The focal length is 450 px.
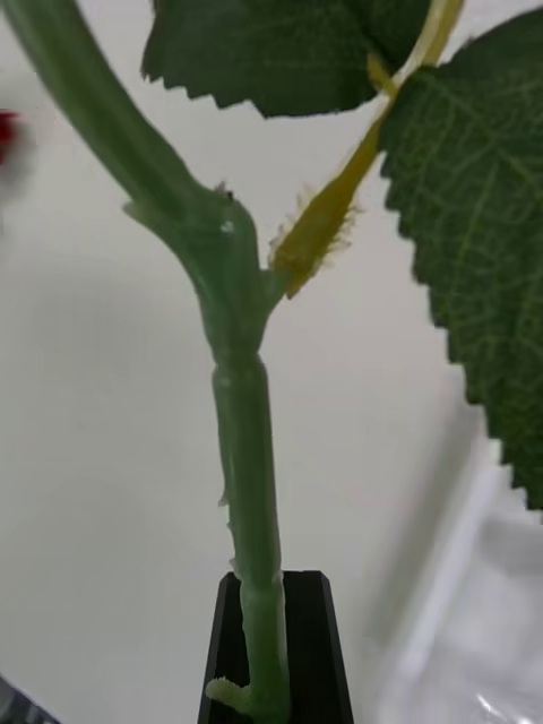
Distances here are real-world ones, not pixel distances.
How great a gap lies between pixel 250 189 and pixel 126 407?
21.3 cm

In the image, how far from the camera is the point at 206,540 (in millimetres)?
357

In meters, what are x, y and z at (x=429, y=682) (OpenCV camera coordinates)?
(0.111, 0.217, 0.298)

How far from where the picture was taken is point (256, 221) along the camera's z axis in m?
0.360

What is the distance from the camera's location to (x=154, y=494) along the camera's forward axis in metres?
0.373

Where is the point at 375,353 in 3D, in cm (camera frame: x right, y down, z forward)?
(8.0, -0.7, 32.7)

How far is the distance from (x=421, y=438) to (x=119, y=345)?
0.261m

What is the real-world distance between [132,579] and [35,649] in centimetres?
12.6

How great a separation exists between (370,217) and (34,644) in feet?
1.544

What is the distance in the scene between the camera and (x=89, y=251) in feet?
1.336

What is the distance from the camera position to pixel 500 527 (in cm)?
29.1

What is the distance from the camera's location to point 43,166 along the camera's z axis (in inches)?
16.92

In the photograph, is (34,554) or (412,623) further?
(34,554)

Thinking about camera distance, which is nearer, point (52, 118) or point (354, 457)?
point (354, 457)

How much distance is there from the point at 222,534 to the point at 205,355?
0.144 meters

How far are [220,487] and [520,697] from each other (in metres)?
0.241

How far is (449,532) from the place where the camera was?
30.4cm

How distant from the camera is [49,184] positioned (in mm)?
427

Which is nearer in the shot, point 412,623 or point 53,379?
point 412,623

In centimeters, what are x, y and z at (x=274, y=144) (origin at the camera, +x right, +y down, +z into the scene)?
(0.7, -17.9, 36.1)

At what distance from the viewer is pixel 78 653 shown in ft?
1.265
